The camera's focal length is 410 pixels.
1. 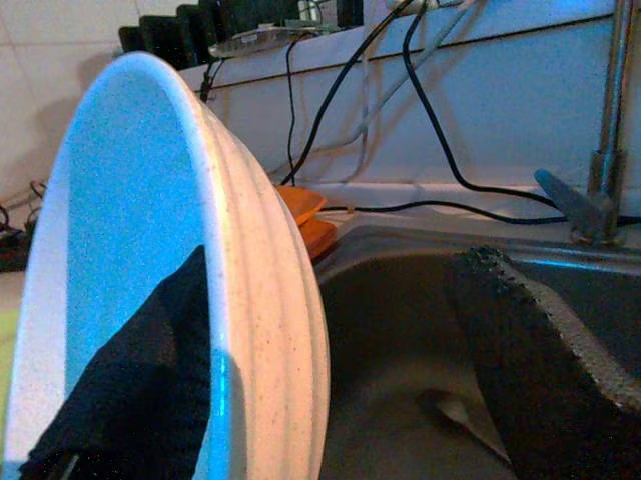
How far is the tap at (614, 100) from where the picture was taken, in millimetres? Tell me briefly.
350 mm or so.
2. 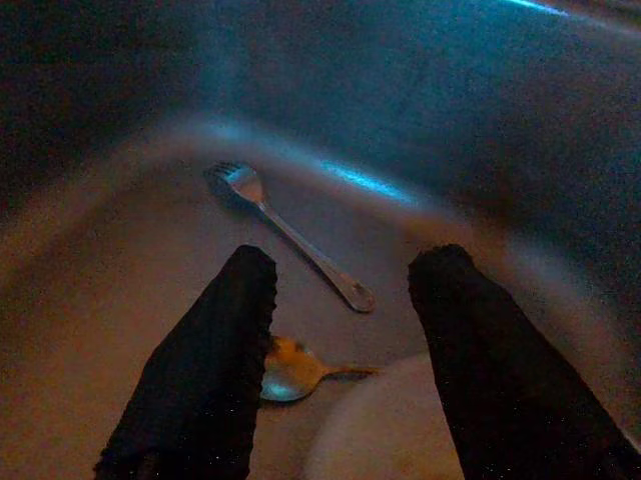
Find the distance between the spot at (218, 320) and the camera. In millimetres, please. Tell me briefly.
Close to 72 mm.
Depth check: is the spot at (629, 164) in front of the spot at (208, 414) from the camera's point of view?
no
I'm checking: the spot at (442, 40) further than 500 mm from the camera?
no
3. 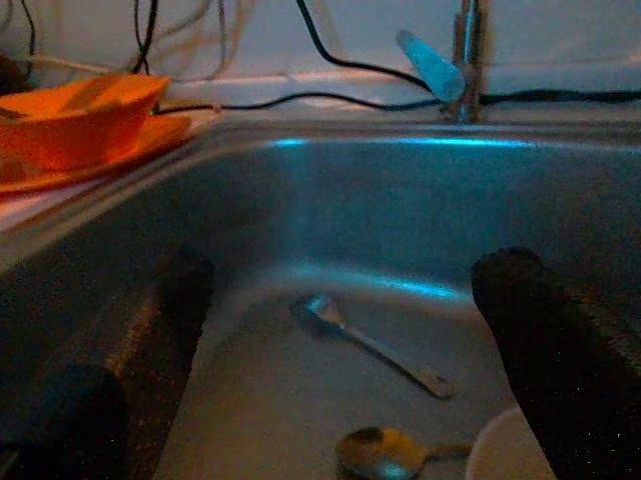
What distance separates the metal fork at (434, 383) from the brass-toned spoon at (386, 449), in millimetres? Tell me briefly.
My estimate is 74 mm.
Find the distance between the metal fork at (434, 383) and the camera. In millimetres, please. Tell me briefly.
Its depth is about 343 mm.
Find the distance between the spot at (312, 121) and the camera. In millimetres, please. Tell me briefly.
433 mm, roughly.
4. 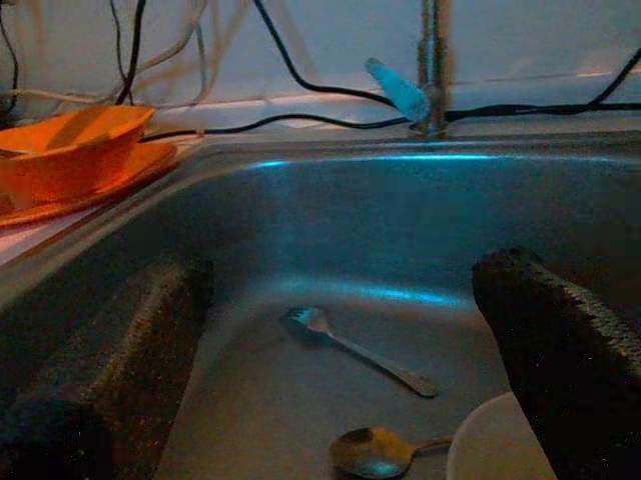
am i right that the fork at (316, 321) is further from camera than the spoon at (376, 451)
yes
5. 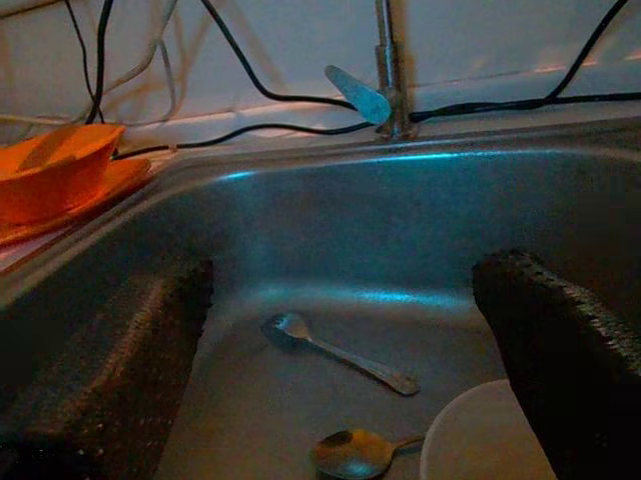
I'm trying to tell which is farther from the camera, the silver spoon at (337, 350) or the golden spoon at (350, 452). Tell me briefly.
The farther one is the silver spoon.
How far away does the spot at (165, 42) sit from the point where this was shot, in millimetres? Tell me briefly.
It's 484 mm away.
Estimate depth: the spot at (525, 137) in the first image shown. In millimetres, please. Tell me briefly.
430 mm from the camera.
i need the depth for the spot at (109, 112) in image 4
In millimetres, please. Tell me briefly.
Looks like 482 mm.
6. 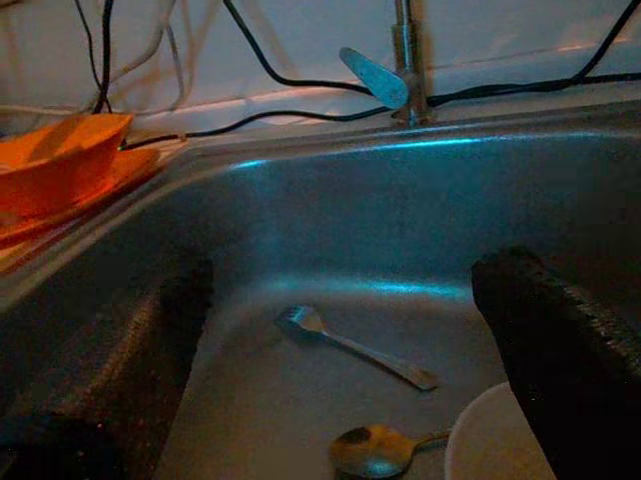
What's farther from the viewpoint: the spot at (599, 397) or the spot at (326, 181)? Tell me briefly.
That would be the spot at (326, 181).
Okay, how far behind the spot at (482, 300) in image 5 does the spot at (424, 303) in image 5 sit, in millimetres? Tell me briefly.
The spot at (424, 303) in image 5 sits 330 mm further back.
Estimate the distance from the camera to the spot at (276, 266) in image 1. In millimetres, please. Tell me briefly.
That's 75 mm.
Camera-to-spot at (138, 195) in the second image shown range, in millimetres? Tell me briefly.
Its depth is about 329 mm.
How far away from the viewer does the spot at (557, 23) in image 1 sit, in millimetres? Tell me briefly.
Its depth is about 369 mm.
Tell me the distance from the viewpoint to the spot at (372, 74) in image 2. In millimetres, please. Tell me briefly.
The spot at (372, 74) in image 2 sits about 292 mm away.
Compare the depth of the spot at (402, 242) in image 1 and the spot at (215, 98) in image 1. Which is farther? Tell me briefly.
The spot at (215, 98) in image 1 sits farther back.
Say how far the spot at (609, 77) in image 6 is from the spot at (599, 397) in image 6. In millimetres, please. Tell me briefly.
I'd say 416 mm.
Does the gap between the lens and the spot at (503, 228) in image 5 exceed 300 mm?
yes
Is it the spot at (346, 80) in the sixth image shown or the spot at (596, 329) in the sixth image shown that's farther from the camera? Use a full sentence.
The spot at (346, 80) in the sixth image shown is further.
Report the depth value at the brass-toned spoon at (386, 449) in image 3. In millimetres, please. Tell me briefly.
298 mm or so.
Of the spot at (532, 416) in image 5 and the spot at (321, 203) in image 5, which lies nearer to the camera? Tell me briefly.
Should be the spot at (532, 416) in image 5.
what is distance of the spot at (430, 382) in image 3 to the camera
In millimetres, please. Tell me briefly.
The spot at (430, 382) in image 3 sits about 344 mm away.
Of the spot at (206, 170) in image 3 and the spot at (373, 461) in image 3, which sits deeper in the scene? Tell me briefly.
The spot at (206, 170) in image 3, by depth.
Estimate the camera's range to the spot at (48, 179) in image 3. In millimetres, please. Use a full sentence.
The camera is 353 mm from the spot at (48, 179) in image 3.
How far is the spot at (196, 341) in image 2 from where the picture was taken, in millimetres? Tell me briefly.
Estimated at 67 mm.
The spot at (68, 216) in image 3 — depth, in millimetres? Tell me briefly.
I'd estimate 301 mm.
